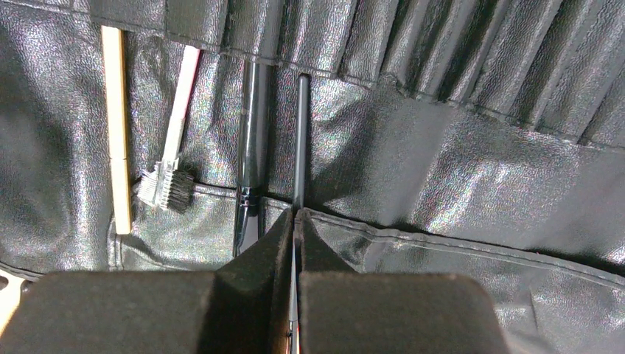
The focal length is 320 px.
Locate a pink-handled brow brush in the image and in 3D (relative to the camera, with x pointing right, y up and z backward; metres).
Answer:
[177, 125], at (-0.056, 0.021, -0.134)

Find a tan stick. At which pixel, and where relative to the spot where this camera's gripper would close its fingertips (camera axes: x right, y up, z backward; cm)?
(117, 125), offset (-7.6, 4.1, 1.5)

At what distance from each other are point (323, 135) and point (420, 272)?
0.085 metres

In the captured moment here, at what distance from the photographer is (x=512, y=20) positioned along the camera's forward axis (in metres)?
0.113

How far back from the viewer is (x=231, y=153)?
0.144 metres

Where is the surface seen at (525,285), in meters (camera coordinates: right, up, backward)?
(0.108, -0.055, -0.157)

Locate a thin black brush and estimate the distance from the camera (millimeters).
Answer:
(301,141), 135 millimeters

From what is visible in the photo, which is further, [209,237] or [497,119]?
[209,237]

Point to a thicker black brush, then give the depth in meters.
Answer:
(251,141), 0.133 meters

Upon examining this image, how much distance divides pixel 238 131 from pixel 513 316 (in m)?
0.167

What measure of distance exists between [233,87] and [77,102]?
68 mm

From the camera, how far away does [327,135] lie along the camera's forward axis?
0.445 ft

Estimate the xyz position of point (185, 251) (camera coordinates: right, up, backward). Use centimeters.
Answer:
(-6.5, -4.0, -16.5)

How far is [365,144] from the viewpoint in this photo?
13.7 cm

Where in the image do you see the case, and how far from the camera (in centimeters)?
(457,169), 13.9 centimeters

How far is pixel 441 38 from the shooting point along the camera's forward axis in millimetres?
116

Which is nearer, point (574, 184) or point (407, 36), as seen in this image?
point (407, 36)

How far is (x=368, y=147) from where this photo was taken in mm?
137

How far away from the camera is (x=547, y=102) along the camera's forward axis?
12.3cm

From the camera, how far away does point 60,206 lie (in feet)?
0.510

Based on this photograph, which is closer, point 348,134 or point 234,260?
point 234,260

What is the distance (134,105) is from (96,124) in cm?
2.1
